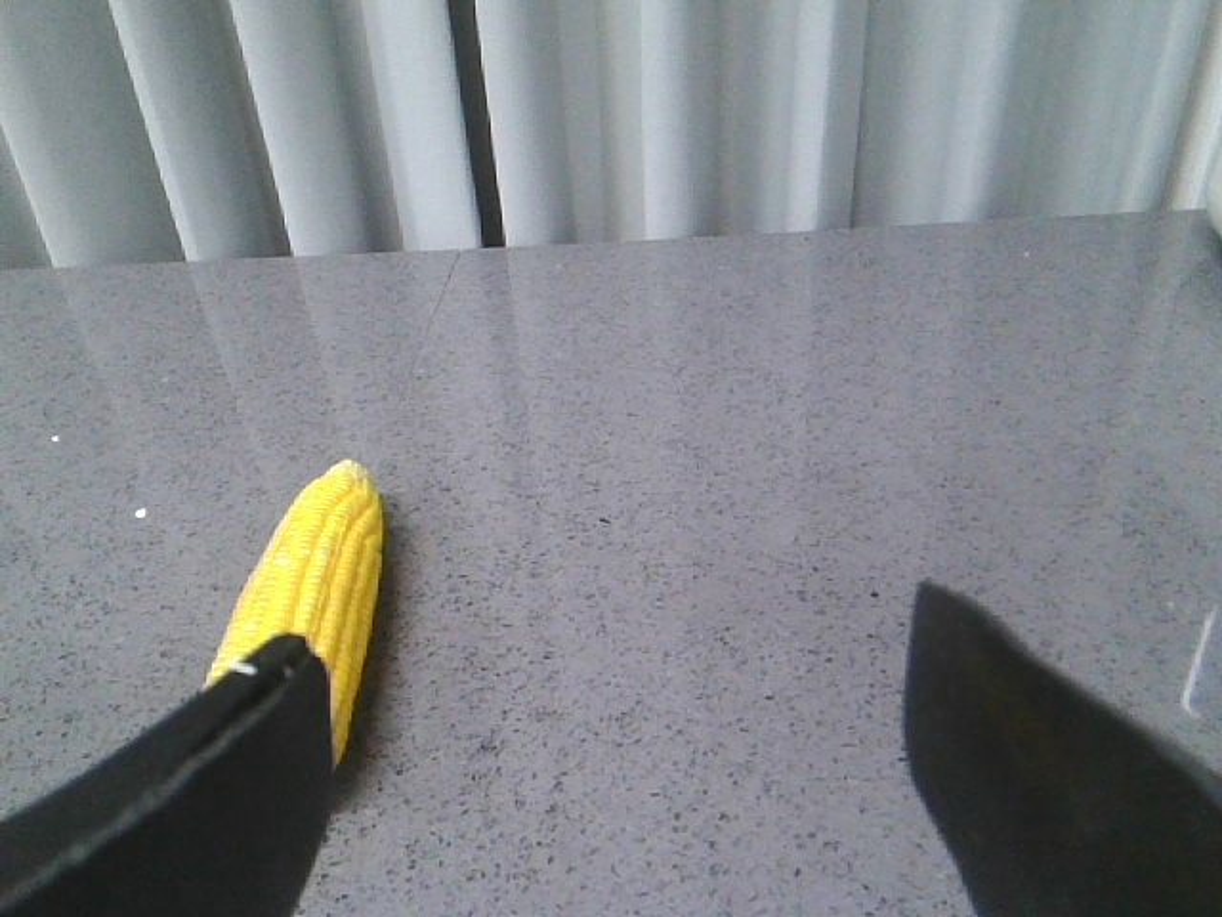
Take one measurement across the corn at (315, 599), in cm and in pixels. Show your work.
Physical span ≈ 4.7 cm
Edge pixels: (253, 575), (371, 621)
Apparent span = √((371 - 253)² + (621 - 575)²) = 127 px
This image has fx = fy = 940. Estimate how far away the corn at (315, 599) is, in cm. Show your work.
Distance from the camera = focal length · physical span / apparent span = 940 · 4.7 / 127 = 34.8 cm
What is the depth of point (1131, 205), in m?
0.74
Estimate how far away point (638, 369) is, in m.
0.57
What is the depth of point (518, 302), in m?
0.66
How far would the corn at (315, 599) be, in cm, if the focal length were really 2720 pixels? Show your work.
Distance from the camera = focal length · physical span / apparent span = 2720 · 4.7 / 127 = 100.7 cm
